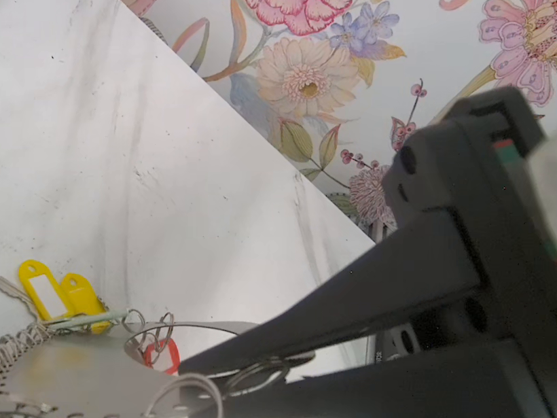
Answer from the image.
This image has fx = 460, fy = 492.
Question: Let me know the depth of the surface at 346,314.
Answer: 12 cm from the camera.

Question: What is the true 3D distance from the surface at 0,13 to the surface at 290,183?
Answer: Just about 38 cm.

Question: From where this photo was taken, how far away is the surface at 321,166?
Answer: About 74 cm.

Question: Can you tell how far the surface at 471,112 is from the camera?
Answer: 14 cm from the camera.

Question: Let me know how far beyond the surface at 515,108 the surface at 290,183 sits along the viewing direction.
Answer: by 48 cm

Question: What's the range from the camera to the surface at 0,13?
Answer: I'd estimate 41 cm.

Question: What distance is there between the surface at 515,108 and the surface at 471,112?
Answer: Estimated: 1 cm.

